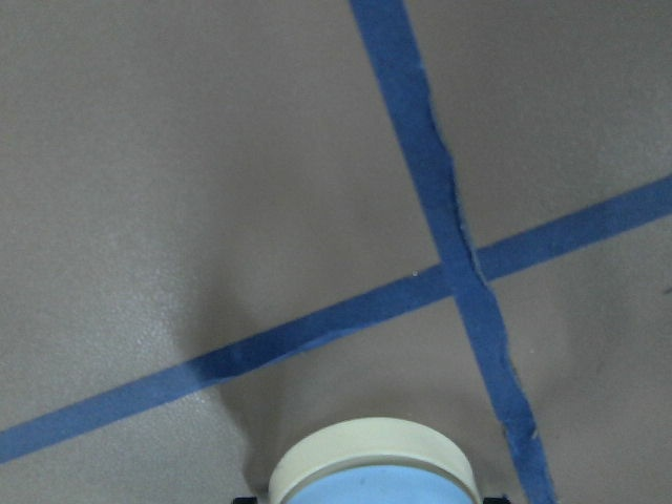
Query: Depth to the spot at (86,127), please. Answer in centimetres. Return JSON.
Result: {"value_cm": 11.6}
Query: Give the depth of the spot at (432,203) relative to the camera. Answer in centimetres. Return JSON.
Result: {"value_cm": 12.7}
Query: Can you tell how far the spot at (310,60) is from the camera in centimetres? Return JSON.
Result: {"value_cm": 11.2}
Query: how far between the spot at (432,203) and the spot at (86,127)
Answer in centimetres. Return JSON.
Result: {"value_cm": 8.7}
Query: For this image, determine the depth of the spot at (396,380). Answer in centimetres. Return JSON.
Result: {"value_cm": 14.7}
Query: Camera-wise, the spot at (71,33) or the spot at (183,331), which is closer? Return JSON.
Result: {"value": "spot at (71,33)"}
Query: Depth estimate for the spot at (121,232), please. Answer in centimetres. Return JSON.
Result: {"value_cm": 12.7}
